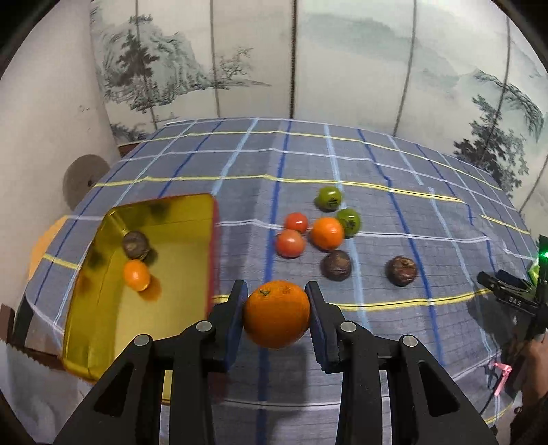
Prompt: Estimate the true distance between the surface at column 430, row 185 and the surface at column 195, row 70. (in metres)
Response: 1.228

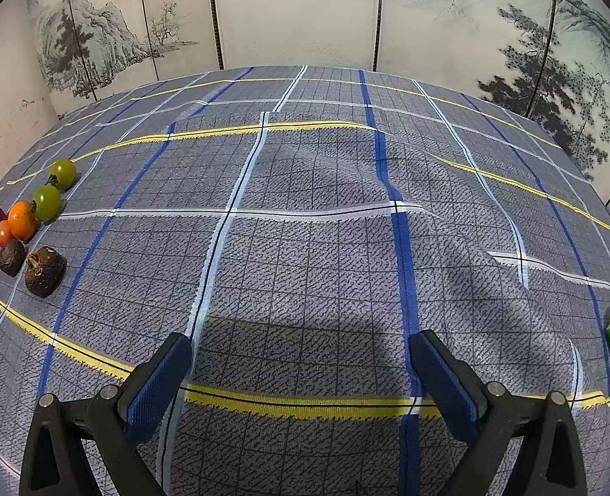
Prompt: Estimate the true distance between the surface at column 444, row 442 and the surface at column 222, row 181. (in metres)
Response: 0.208

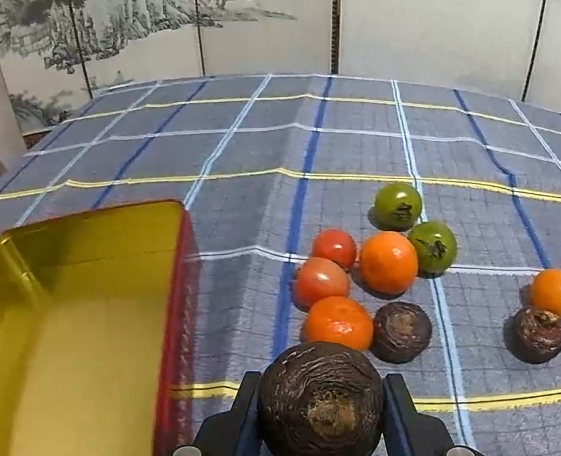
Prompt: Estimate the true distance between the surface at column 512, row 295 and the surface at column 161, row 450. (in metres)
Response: 0.243

